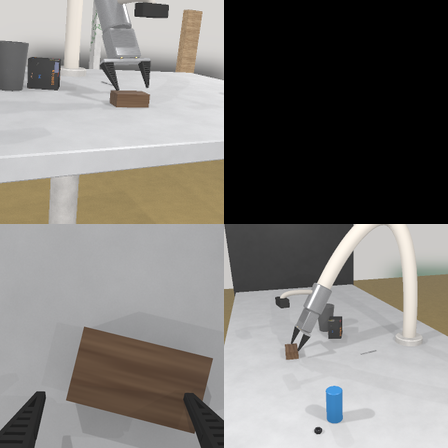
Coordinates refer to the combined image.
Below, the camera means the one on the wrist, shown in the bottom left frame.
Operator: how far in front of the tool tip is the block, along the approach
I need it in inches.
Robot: 0.3
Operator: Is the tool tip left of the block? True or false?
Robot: True
